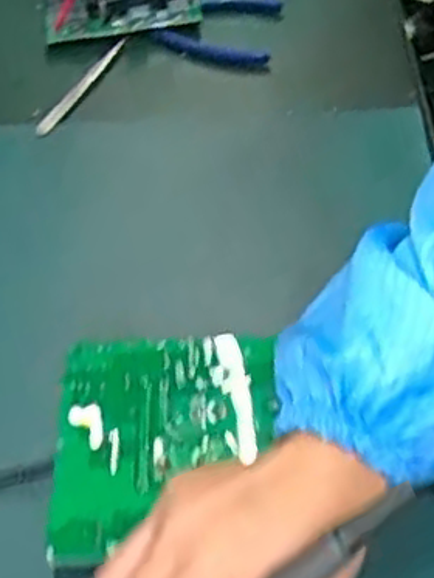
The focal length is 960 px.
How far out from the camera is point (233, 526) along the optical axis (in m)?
0.368

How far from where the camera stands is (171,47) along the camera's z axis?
2.347 feet

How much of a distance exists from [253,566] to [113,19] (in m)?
0.476

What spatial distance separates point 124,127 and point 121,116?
0.011 meters

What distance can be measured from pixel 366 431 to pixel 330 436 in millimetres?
15

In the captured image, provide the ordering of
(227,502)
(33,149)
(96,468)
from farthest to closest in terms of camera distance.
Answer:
(33,149)
(96,468)
(227,502)

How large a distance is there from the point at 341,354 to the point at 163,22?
41.8 cm

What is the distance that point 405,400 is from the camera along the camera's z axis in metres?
0.376

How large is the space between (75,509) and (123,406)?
0.059 metres

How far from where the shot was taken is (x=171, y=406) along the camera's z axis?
0.491 meters

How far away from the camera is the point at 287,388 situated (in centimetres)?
40.1

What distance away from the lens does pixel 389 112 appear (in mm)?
674

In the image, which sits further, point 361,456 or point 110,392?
point 110,392

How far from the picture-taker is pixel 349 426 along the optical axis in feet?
1.250

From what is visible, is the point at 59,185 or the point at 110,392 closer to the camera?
the point at 110,392

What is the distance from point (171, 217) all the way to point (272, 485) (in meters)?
0.341

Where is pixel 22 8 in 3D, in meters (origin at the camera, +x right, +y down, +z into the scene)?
(-0.154, -0.223, 0.733)

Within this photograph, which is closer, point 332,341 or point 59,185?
point 332,341

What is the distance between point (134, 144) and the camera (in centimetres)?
67.4

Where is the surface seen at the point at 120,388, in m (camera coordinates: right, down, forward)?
(-0.051, 0.051, 0.499)

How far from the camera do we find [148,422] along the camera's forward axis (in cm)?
48.5

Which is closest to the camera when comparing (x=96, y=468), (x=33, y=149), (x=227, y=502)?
(x=227, y=502)

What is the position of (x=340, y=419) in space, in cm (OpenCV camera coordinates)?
(4.7, 5.0, 38.2)
